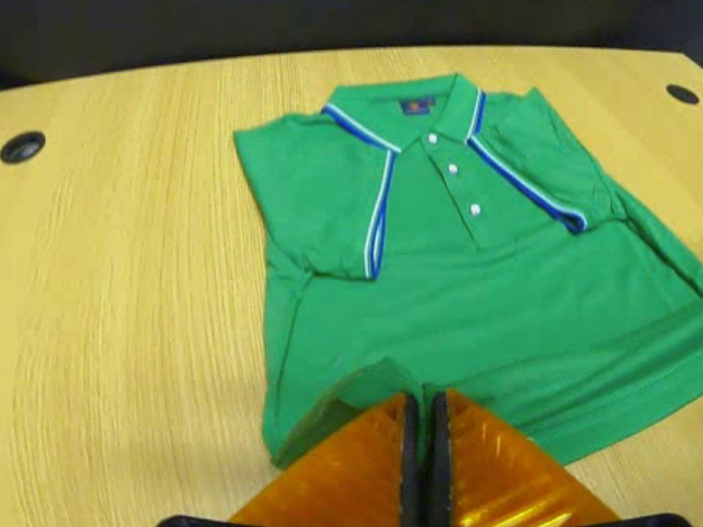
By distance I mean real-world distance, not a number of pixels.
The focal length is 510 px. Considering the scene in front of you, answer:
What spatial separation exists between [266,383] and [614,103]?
52.4 cm

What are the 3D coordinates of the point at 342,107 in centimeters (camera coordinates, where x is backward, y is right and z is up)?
(-48.0, -1.3, 17.7)

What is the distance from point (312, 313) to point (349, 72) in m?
0.360

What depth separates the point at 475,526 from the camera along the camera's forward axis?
8.3 centimetres

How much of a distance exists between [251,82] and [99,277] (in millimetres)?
316

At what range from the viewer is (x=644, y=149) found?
1.500ft

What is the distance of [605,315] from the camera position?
1.056 ft

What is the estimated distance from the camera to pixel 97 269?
0.353 meters

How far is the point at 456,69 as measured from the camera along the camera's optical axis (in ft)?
1.831

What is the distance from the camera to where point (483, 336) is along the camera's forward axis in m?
0.317

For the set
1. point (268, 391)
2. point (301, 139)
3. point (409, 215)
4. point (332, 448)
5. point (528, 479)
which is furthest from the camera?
point (301, 139)

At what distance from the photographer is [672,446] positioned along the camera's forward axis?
0.833 ft

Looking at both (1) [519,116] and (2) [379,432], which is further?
(1) [519,116]

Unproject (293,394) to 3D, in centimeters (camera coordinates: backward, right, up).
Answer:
(-29.3, -3.7, -9.0)

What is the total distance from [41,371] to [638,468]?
39.1cm

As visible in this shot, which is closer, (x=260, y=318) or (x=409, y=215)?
(x=260, y=318)

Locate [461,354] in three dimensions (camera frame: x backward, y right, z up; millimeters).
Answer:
(-309, 68, -67)

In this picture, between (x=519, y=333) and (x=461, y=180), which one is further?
(x=461, y=180)

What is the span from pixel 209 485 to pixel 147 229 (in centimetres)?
22.7

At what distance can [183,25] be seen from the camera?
0.503 metres

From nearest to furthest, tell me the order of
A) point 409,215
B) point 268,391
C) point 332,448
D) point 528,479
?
point 528,479, point 332,448, point 268,391, point 409,215

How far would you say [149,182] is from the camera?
419 mm

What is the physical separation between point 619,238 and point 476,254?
4.98 inches
